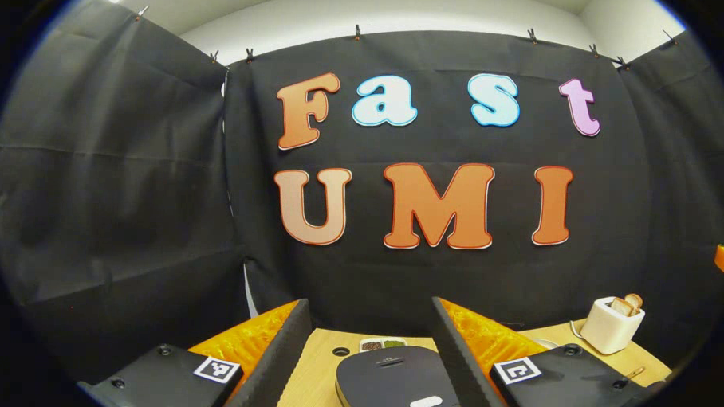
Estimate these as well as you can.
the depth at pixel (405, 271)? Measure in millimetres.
855
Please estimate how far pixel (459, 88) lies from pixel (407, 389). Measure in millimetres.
990
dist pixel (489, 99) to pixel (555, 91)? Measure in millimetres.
307
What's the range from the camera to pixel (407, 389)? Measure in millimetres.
310
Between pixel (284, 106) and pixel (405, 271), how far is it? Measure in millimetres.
884
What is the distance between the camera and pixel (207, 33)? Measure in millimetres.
1018
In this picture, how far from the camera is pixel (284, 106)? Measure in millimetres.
962
